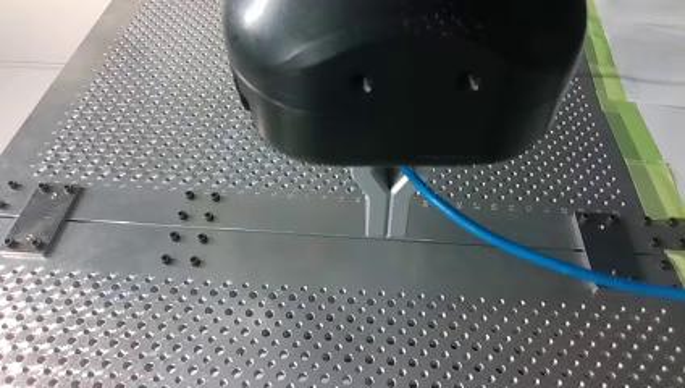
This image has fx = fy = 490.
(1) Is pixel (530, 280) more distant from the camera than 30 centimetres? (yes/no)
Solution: yes
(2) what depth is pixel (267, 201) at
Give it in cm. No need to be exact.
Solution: 57 centimetres
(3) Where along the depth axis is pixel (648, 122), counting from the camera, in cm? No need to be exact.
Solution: 67 centimetres
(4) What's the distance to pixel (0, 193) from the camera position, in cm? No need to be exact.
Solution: 58 centimetres
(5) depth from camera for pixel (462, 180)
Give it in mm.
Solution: 600 millimetres
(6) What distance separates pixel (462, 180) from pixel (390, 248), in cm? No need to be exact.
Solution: 14 centimetres
